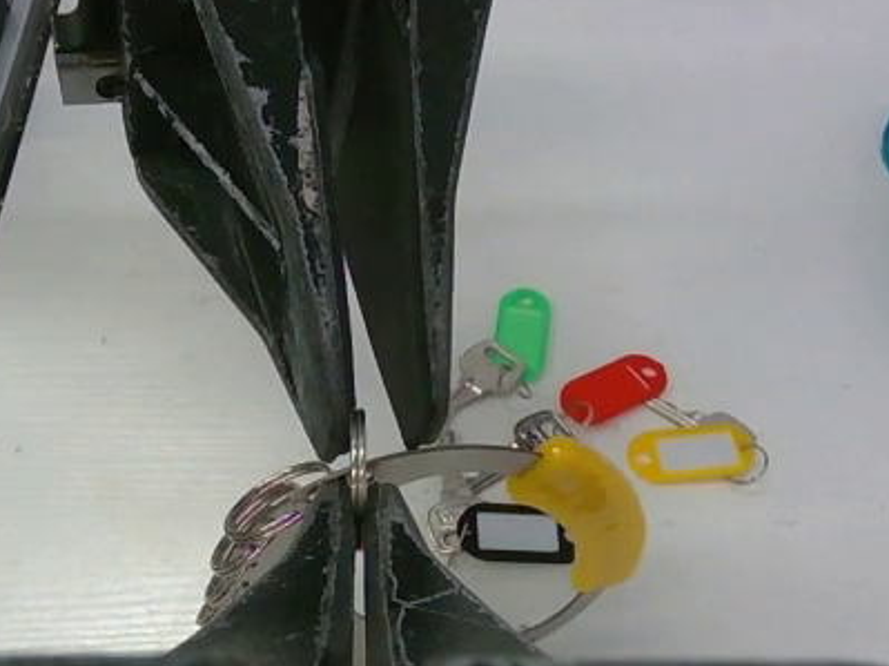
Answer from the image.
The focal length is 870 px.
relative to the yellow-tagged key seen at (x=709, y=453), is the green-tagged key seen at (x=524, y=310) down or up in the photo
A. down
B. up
B. up
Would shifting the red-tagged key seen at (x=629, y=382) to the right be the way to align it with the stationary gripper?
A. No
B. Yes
A. No
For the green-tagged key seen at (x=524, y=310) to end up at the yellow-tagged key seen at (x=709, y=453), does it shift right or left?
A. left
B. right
B. right
